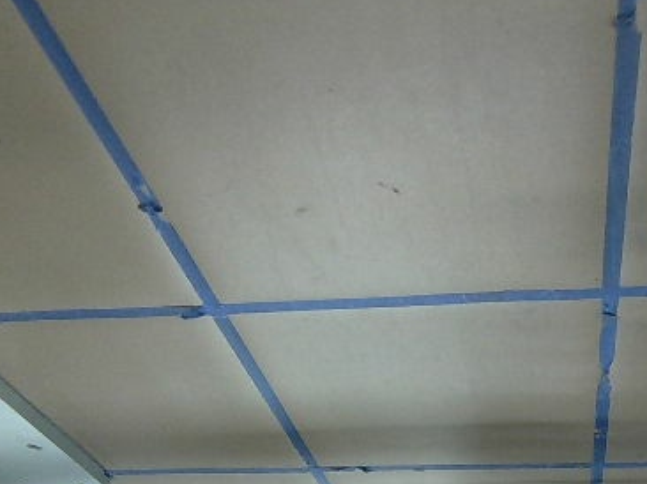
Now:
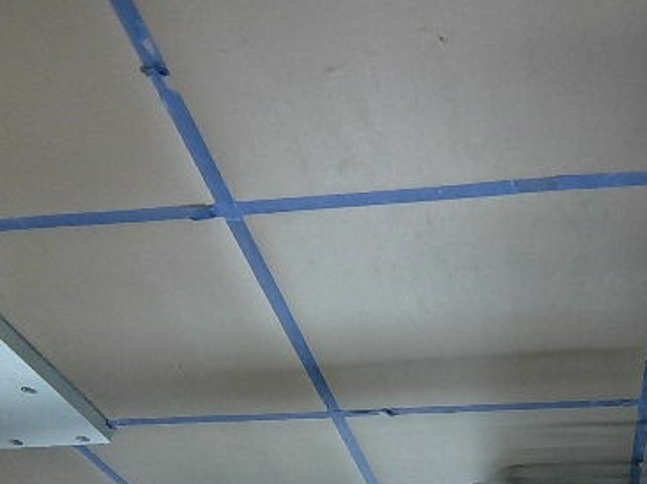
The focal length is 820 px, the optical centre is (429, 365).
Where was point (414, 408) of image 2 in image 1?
[387, 466]
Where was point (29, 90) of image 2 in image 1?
[40, 219]
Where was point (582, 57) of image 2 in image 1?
[517, 206]
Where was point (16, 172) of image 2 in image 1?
[28, 278]
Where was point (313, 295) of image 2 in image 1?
[292, 376]
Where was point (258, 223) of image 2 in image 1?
[242, 320]
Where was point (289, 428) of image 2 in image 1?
[272, 480]
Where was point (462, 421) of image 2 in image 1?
[431, 477]
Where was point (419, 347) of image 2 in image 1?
[389, 418]
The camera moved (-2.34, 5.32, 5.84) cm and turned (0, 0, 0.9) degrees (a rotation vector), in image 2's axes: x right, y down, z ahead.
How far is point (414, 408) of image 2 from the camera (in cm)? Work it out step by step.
Same point in image 1: (387, 466)
Lens distortion: small
Corrected for the turn = (387, 466) rotated by (0, 0, -0.9) degrees = (389, 467)
Shift in y = 467 - 408 = 59 px
Pixels from centre = 467 - 365 = 102 px
Depth = (focal length * move down - pixels from centre * move ahead) / shift = (820 * 5.32 - 102 * 5.84) / 59 = (4362.4 - 595.68) / 59 = 3766.72 / 59 = 63.8 cm
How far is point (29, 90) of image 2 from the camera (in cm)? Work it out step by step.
Same point in image 1: (40, 219)
Lens distortion: small
Corrected for the turn = (40, 219) rotated by (0, 0, -0.9) degrees = (38, 225)
Shift in y = 225 - 90 = 135 px
Pixels from centre = 225 - 365 = -140 px
Depth = (focal length * move down - pixels from centre * move ahead) / shift = (820 * 5.32 - (-140) * 5.84) / 135 = (4362.4 - (-817.6)) / 135 = 5180 / 135 = 38.4 cm
